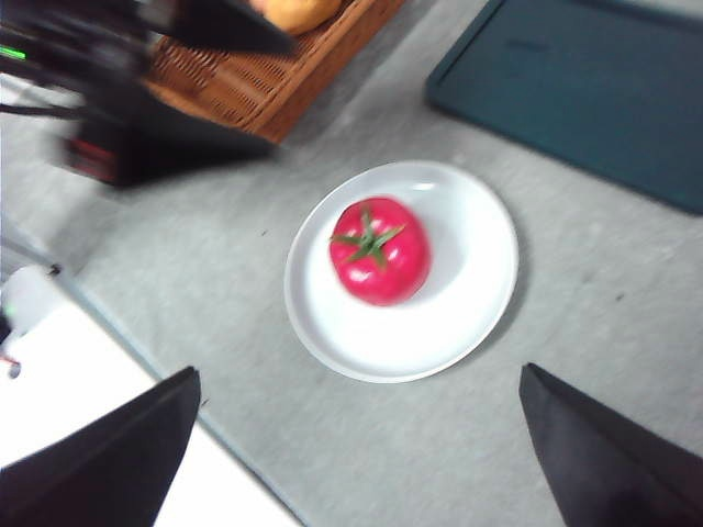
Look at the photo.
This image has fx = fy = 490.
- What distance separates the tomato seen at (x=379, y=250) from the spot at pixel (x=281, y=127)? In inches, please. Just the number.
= 8.2
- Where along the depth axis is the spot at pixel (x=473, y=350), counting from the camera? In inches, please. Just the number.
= 14.2
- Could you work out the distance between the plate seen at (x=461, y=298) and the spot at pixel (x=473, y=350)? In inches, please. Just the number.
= 1.6
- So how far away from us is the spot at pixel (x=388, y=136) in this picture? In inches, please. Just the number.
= 18.1
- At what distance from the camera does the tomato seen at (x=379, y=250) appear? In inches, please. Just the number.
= 13.5
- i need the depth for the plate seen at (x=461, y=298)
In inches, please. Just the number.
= 14.8
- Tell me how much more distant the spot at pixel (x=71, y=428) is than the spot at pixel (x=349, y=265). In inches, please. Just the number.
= 3.8
